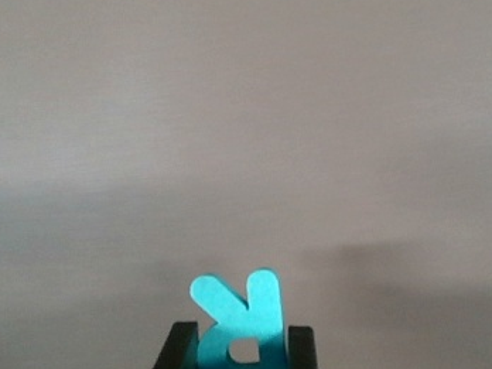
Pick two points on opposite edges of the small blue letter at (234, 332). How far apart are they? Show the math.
True size ~ 2.1 cm
Edge pixels: (202, 336), (283, 328)
Size in the image = sqrt((283 - 202)**2 + (336 - 328)**2) = 81 px
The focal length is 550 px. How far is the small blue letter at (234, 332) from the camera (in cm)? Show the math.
Distance = focal length * true size / size in the image = 550 * 2.1 / 81 = 14.3 cm
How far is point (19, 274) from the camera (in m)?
0.244
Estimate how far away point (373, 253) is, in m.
0.222
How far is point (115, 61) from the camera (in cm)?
23.8
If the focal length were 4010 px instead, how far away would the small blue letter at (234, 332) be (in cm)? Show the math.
Distance = focal length * true size / size in the image = 4010 * 2.1 / 81 = 104.0 cm
